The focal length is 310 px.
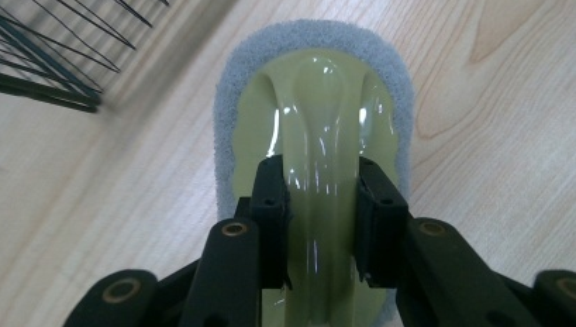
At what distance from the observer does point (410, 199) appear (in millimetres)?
147

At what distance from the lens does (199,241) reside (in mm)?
154

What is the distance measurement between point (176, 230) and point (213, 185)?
0.098 feet

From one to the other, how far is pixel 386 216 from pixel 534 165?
114 mm

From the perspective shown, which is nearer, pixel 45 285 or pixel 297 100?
pixel 297 100

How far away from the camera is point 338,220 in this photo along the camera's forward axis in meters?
0.088

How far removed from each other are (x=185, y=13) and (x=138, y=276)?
0.135 m

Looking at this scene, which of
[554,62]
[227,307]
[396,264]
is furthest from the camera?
[554,62]

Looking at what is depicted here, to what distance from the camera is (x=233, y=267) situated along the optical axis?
6.0cm

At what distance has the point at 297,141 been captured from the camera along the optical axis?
0.290ft

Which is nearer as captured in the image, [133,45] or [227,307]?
[227,307]

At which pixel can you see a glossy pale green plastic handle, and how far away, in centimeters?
(317,100), 8.8 centimeters

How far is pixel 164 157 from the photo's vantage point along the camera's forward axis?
0.504ft

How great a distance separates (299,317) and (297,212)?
33 mm

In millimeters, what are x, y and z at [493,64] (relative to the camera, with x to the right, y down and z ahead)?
(97, -47, 144)

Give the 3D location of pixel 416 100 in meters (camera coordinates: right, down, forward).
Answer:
(0.061, -0.030, 0.146)

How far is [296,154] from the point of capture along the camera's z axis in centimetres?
8.9

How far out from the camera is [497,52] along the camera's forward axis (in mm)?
144
